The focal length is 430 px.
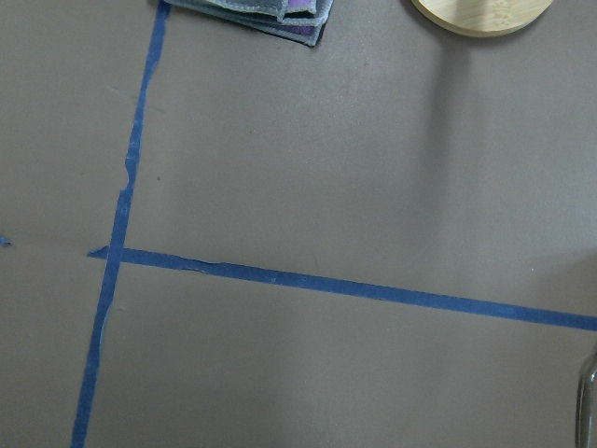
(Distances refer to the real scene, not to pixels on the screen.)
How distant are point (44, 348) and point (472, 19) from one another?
1.262 feet

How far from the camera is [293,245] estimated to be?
1.011 feet

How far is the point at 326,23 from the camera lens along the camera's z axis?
32.3cm

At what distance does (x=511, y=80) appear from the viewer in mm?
322

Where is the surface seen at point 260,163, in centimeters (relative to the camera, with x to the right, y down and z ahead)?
(-2.8, -4.3, 31.3)

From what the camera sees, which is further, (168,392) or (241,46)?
(241,46)

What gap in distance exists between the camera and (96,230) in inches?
12.05

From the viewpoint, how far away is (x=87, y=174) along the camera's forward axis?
30.9 cm

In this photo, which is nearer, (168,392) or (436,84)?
(168,392)

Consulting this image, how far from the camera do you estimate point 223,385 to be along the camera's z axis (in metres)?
0.298

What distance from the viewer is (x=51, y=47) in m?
0.317

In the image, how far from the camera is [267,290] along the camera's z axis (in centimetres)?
30.5

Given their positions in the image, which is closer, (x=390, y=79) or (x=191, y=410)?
(x=191, y=410)

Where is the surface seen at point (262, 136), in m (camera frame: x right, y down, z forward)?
(-0.027, -0.063, 0.315)

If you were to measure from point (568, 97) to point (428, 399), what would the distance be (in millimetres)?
245

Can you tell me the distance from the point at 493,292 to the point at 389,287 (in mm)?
75

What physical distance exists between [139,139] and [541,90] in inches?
11.80

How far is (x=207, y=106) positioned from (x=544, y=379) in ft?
1.015

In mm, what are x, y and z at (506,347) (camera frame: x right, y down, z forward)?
(146, 88, 304)

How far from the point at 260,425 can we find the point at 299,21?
287 millimetres

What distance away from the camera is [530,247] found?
31.1 cm
